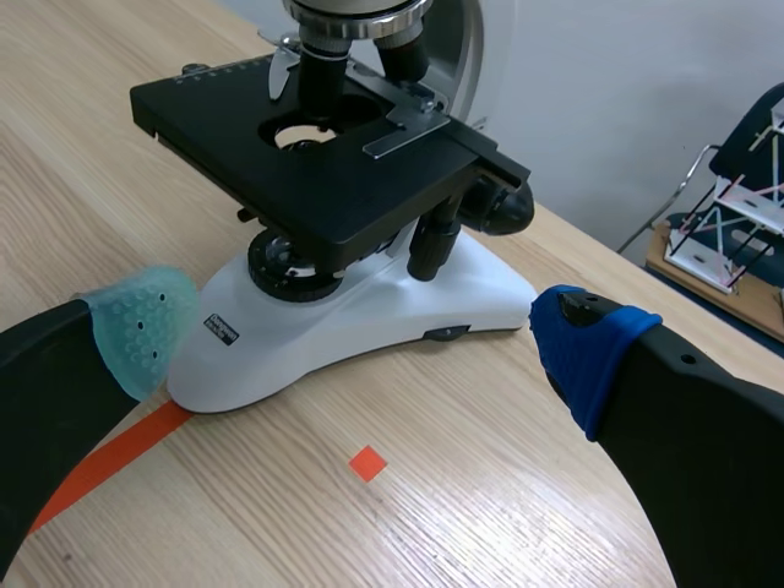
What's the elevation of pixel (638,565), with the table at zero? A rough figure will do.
About 0 millimeters.
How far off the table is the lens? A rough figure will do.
About 314 millimeters.
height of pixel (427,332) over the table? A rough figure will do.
About 23 millimeters.
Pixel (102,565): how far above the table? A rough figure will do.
About 0 millimeters.
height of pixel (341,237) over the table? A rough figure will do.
About 185 millimeters.
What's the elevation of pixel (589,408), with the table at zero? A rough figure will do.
About 236 millimeters.
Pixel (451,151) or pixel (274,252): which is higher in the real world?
Pixel (451,151).
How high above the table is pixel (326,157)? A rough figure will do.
About 186 millimeters.
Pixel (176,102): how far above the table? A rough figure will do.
About 185 millimeters.
